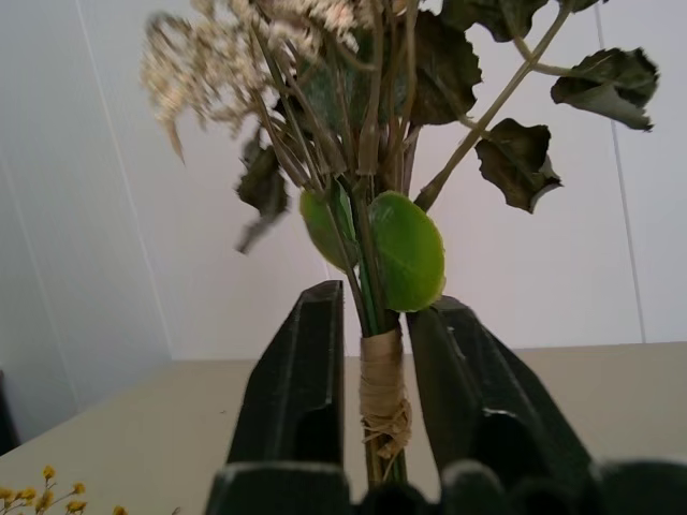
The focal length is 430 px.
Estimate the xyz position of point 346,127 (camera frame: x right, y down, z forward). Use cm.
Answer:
(0.2, -2.9, 9.6)

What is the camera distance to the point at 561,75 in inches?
4.35

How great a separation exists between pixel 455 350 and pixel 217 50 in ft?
0.277

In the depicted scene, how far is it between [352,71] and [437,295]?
0.173ft

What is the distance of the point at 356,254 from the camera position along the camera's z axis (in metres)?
0.095

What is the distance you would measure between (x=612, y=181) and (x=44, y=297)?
1.013m

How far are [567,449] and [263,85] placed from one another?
9.4 centimetres

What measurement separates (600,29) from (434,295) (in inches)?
19.04

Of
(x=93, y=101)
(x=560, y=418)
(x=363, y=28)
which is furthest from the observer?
(x=93, y=101)

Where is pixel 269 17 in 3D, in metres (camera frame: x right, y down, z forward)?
(-0.015, -0.052, 0.092)

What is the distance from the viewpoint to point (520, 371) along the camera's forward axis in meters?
0.071

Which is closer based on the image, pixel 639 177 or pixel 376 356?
pixel 376 356

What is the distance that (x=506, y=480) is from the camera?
0.066 meters

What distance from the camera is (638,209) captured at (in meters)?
0.467

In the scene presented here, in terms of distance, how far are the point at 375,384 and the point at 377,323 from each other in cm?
1.5

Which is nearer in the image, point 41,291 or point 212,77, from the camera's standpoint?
point 212,77

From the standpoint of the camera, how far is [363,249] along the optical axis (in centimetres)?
9.4

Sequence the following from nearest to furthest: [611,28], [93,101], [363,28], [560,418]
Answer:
[560,418] → [363,28] → [611,28] → [93,101]

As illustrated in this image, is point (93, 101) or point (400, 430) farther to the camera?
point (93, 101)

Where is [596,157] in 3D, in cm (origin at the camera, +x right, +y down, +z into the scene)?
(28.9, -11.1, 47.0)

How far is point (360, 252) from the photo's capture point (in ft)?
0.310

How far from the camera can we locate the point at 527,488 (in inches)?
2.19

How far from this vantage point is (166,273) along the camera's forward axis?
77.3cm
